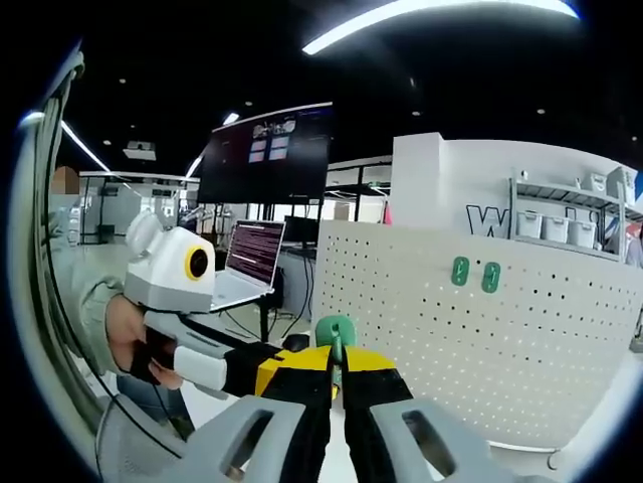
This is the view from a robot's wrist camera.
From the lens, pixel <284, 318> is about 96 inches away.
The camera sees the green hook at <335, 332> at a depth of 5 inches.
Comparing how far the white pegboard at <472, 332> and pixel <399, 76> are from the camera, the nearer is the white pegboard at <472, 332>.
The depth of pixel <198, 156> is 144 inches.
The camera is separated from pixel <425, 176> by 98 inches.
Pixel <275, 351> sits 5 inches from the camera.
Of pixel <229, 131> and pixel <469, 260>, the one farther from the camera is pixel <229, 131>.
